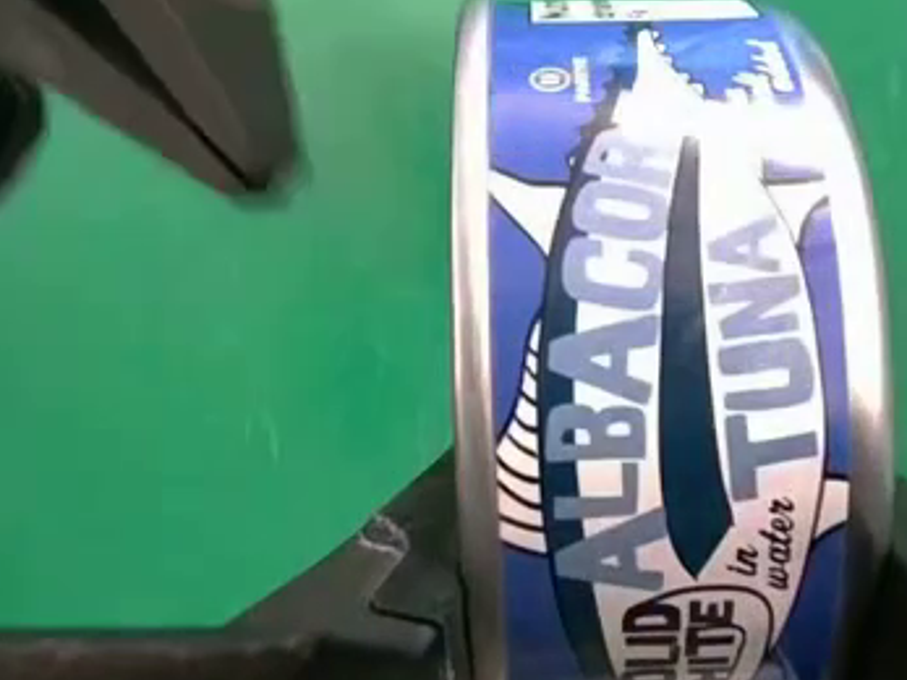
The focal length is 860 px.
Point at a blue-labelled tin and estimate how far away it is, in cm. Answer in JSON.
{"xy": [670, 330], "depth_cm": 6.4}
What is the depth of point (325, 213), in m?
0.26
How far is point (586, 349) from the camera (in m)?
0.06
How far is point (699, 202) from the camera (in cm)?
6.7
